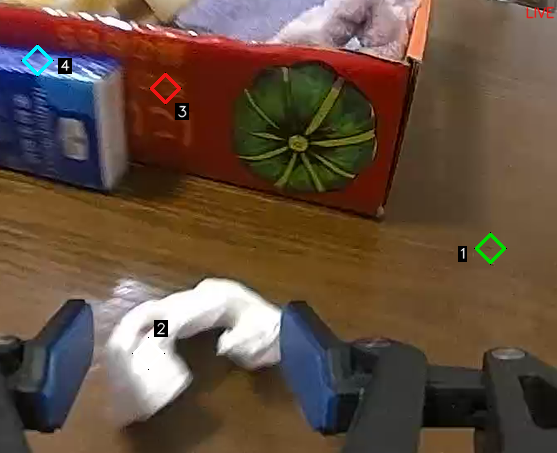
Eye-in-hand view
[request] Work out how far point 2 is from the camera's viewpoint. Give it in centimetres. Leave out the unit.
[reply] 16.3
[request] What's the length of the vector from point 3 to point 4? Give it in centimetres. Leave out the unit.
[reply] 5.5
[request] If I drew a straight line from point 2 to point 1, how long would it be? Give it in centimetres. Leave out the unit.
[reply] 15.4
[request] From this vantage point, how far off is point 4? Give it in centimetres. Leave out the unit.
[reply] 23.3
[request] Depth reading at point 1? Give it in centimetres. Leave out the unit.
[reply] 25.1
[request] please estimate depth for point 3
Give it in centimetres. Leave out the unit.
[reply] 24.3
